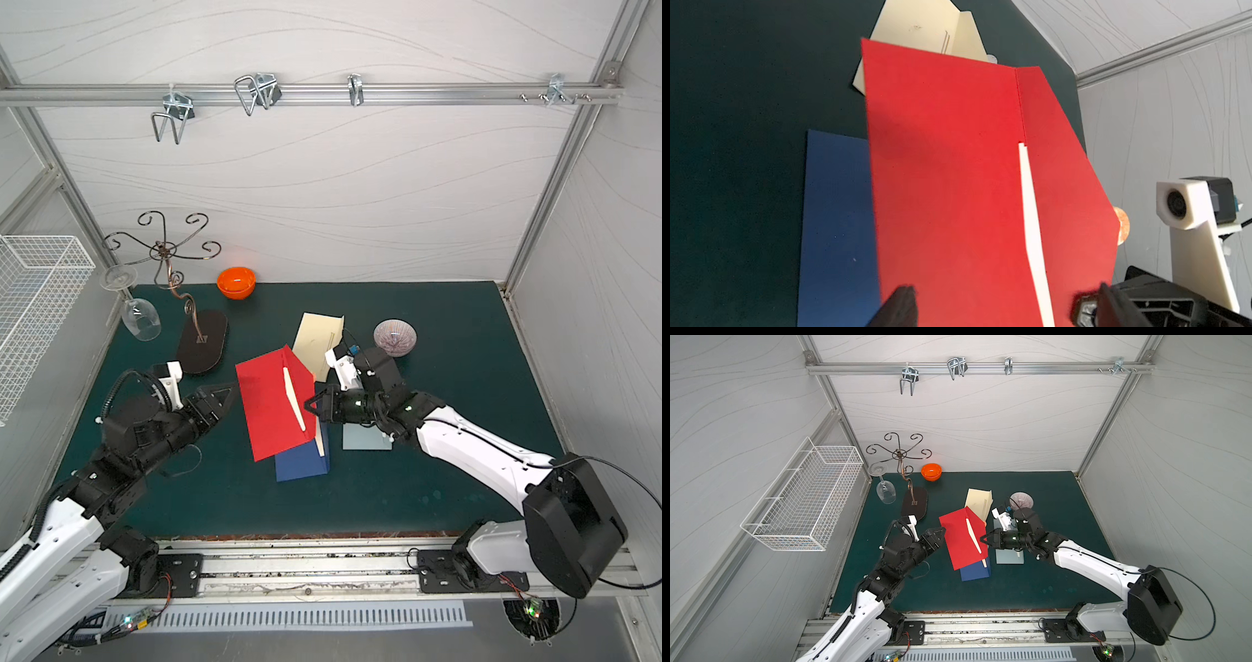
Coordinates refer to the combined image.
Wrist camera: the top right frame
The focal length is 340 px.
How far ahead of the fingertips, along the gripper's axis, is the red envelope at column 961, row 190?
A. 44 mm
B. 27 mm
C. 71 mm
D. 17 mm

C

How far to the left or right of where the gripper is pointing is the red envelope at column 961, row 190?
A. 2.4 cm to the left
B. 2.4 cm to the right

A

